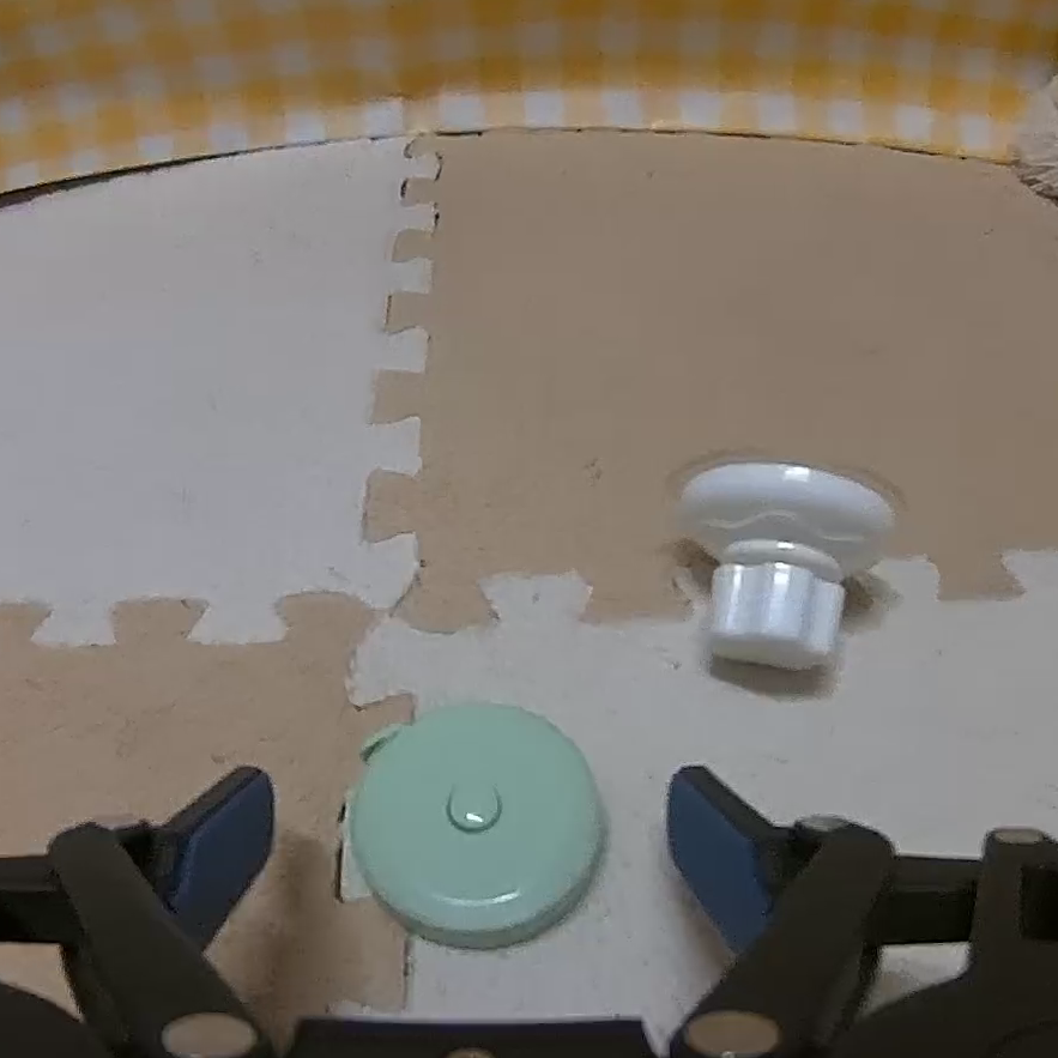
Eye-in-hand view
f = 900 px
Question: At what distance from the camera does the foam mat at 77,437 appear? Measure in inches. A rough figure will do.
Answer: That's 11 in.

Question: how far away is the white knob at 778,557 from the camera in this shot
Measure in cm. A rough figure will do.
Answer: 18 cm from the camera.

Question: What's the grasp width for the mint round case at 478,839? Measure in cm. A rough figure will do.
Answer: 5 cm wide.

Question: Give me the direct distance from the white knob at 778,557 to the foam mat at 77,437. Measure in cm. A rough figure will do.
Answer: Close to 22 cm.

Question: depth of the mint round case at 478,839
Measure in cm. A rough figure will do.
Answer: Roughly 16 cm from the viewpoint.

